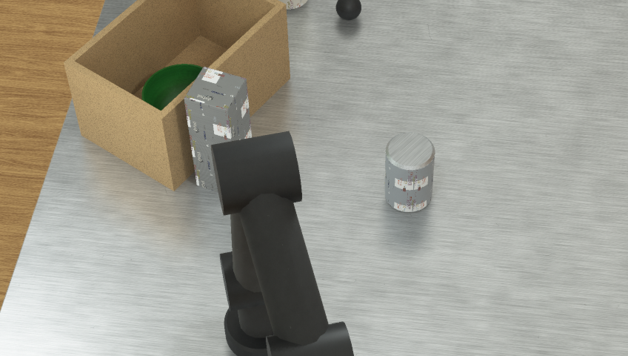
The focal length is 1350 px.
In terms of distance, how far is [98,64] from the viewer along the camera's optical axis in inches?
83.76

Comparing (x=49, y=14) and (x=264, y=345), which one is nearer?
(x=264, y=345)

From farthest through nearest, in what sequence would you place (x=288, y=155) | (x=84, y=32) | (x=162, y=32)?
(x=84, y=32) → (x=162, y=32) → (x=288, y=155)

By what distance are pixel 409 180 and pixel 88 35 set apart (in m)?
1.452

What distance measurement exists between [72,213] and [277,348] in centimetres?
74.1

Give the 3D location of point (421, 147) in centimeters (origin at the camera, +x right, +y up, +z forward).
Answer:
(16.1, 4.5, 201.9)

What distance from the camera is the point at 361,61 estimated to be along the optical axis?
7.508 feet

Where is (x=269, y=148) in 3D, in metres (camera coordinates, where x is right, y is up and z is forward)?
(-0.049, 0.032, 1.460)

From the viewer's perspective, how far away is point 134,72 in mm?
2220

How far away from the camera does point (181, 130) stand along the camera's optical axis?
6.732 ft

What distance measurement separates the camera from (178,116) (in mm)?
2025

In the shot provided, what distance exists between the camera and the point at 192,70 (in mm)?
2223

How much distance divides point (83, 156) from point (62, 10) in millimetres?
1223

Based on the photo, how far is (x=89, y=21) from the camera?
3.280m

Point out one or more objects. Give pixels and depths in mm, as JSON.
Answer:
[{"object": "can", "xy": [409, 172], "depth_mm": 2003}, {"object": "box", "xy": [215, 118], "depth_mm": 1975}]

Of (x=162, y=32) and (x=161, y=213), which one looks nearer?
(x=161, y=213)

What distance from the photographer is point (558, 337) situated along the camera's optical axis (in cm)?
193.1

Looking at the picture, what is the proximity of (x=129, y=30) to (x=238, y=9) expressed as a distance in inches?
7.24
